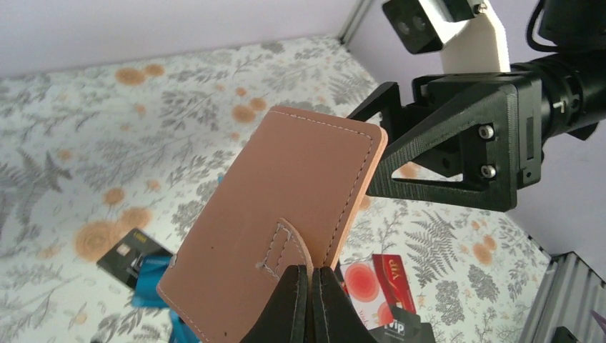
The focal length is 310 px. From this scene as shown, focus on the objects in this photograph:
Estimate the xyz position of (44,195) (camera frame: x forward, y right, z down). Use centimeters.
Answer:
(33.9, -28.8, 2.8)

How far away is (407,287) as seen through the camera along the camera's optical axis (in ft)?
1.476

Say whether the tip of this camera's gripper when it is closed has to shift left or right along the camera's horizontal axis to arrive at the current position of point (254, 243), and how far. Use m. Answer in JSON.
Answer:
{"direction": "left", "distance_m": 0.021}

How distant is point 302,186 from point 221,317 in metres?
0.059

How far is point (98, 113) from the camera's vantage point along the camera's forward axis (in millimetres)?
420

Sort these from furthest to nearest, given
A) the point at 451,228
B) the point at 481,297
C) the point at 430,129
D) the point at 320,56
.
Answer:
the point at 320,56 → the point at 451,228 → the point at 481,297 → the point at 430,129

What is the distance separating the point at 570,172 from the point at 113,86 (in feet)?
2.719

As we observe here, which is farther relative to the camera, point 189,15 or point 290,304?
point 189,15

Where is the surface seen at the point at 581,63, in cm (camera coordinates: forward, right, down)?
(19.1, 17.3, -6.6)

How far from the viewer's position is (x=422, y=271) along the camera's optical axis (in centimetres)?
47.7

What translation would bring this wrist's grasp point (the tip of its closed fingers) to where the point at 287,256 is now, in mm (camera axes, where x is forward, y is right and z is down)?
(17, -8, -4)

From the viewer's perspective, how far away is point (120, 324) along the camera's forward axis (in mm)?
301

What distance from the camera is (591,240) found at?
0.620 metres

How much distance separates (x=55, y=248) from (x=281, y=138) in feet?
1.054

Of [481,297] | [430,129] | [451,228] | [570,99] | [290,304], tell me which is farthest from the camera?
[451,228]

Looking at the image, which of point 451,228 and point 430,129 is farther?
point 451,228

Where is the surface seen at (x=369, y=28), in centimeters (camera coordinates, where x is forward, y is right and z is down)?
(78.4, 16.7, -36.0)

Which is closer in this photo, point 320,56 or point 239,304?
point 239,304

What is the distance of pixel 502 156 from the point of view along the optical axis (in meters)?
0.152

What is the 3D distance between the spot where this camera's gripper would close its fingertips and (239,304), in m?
0.037

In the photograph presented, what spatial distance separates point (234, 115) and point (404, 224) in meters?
0.336

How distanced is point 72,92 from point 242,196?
42.7 cm

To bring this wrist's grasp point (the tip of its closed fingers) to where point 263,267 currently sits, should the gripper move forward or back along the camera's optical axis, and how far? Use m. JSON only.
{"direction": "forward", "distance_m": 0.021}

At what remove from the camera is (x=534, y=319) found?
0.510 meters

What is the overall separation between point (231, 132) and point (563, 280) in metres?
0.677

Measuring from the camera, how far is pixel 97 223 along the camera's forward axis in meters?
0.344

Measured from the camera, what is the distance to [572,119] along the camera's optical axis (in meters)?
0.195
